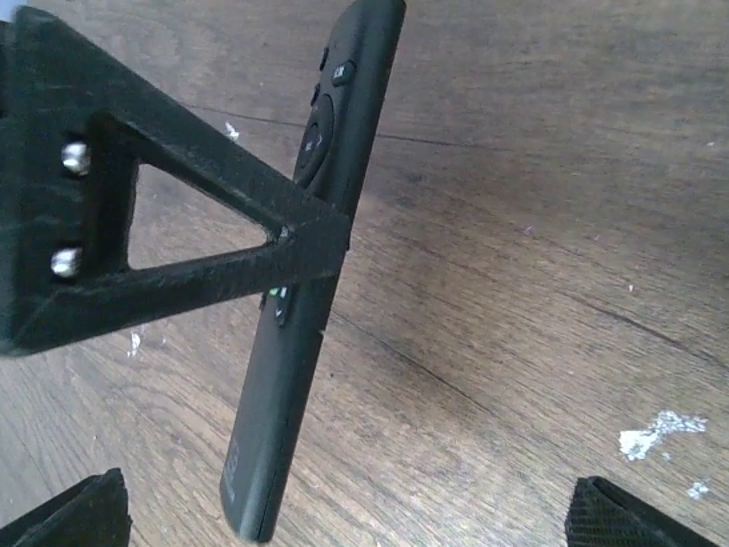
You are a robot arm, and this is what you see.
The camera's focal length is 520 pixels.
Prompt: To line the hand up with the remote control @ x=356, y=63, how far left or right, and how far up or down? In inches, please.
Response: Left 0.0 inches and up 2.9 inches

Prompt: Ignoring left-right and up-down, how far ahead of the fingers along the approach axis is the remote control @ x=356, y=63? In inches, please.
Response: 3.0 inches

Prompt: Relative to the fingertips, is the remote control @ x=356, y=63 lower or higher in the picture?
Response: Higher

